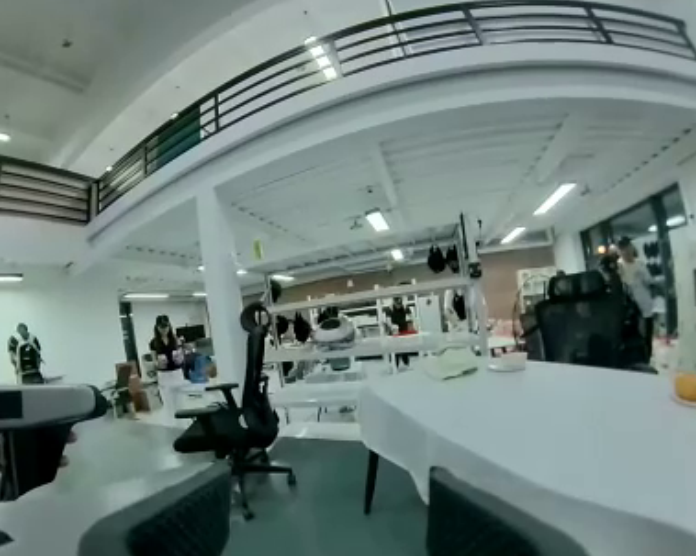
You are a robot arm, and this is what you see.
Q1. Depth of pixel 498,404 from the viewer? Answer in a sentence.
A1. Relative to the camera, pixel 498,404 sits at a depth of 61.5 centimetres.

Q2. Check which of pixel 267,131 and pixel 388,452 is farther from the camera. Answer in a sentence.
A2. As for pixel 267,131 and pixel 388,452, the farther away is pixel 267,131.

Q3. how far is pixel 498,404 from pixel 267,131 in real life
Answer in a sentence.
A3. The distance from pixel 267,131 to pixel 498,404 is 239.9 centimetres.

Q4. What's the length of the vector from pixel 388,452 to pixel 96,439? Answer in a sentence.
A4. Pixel 96,439 lies at a distance from pixel 388,452 of about 343.4 centimetres.

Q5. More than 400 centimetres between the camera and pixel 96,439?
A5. No

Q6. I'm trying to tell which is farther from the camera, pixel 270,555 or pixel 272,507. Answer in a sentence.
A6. Between pixel 272,507 and pixel 270,555, the one that lies farther from the camera is pixel 272,507.

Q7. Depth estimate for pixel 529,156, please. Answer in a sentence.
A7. Pixel 529,156 appears at a camera distance of 289.0 centimetres.

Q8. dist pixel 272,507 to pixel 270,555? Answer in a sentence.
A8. In the real scene, pixel 272,507 and pixel 270,555 are separated by 35.5 centimetres, point to point.

